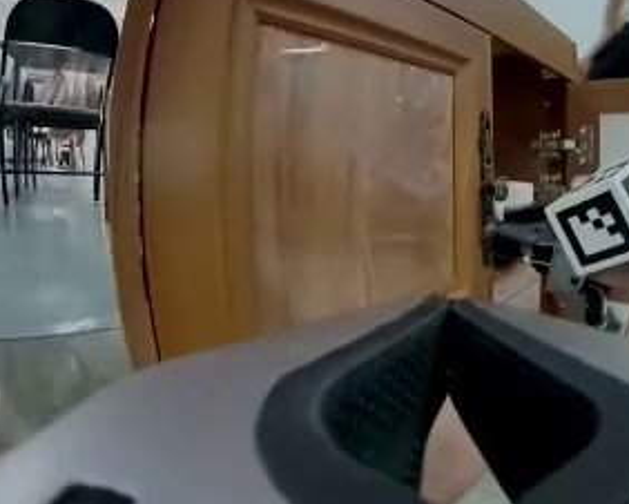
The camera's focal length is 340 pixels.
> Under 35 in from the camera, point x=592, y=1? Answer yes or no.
no
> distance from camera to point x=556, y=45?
30.9 cm
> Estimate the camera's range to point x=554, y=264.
27.1 cm
